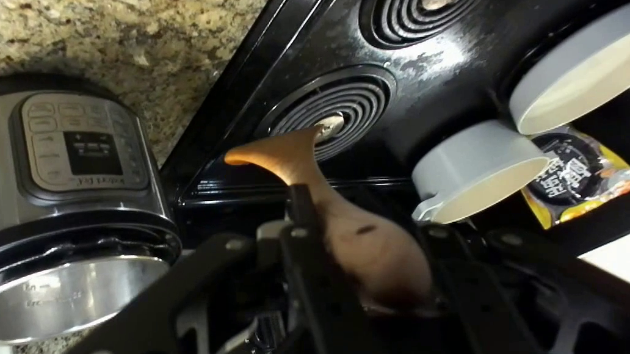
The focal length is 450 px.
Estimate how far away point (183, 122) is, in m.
0.619
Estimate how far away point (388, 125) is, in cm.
73.8
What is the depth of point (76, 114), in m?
0.411
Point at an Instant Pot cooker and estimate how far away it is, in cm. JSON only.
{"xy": [36, 195], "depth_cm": 36.0}
